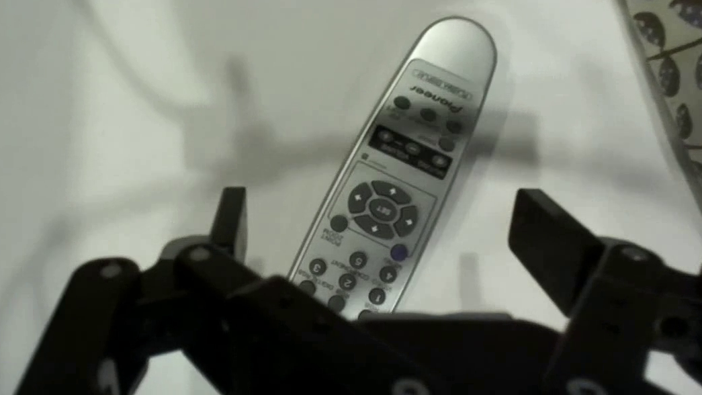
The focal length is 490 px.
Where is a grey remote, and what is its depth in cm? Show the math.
Location: (395, 181)
Edges: (355, 141), (451, 189)
Size in pixels = sqrt((451 - 355)^2 + (189 - 141)^2) = 107 px
Real size ≈ 4.5 cm
Distance from the camera = focal length * real size / size in pixels = 490 * 4.5 / 107 = 20.6 cm
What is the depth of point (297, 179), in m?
0.232
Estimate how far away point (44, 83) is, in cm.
25.0
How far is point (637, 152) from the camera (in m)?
0.217
